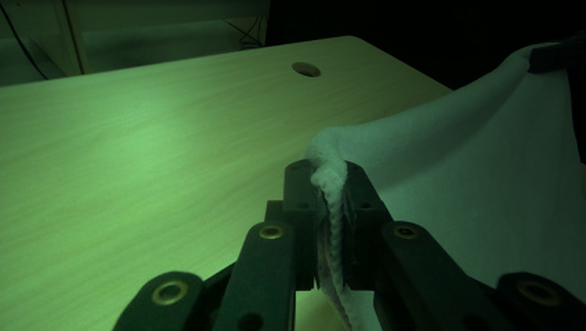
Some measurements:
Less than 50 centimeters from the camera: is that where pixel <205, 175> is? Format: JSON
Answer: {"value": true}
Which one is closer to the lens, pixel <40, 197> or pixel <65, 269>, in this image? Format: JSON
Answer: {"value": "pixel <65, 269>"}
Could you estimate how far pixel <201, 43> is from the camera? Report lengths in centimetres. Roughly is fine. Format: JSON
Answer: {"value_cm": 189}
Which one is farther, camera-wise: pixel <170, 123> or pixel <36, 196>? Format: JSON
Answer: {"value": "pixel <170, 123>"}
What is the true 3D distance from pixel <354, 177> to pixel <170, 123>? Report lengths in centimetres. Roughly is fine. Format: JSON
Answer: {"value_cm": 27}
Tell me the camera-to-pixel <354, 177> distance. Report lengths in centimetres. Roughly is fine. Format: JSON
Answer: {"value_cm": 10}
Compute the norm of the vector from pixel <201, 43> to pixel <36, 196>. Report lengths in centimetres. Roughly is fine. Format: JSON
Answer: {"value_cm": 189}
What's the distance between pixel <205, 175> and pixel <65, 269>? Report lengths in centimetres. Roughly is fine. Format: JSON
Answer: {"value_cm": 12}
